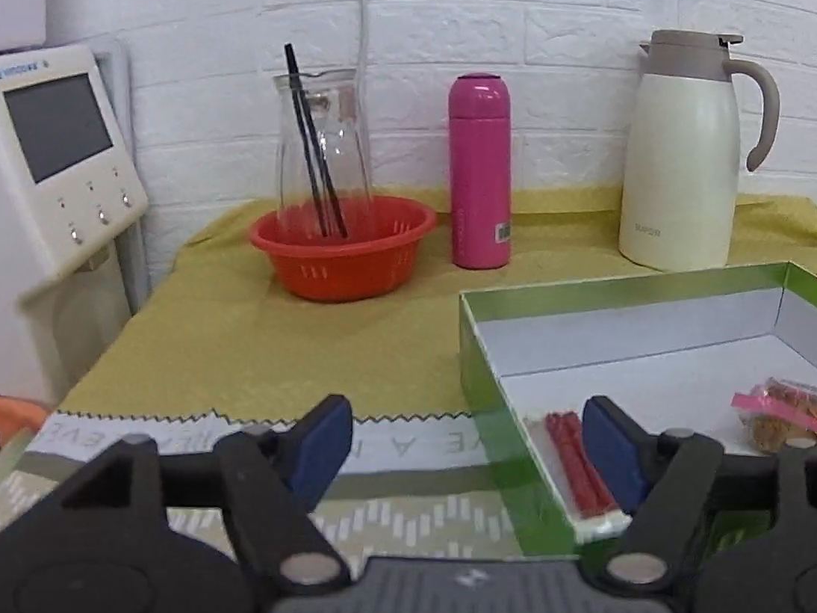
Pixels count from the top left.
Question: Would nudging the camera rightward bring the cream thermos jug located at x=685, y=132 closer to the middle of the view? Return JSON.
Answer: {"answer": "yes"}

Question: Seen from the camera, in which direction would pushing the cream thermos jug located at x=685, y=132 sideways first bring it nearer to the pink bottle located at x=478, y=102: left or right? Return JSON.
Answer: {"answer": "left"}

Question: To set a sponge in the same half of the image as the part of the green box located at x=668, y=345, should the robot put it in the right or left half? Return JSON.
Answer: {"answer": "right"}

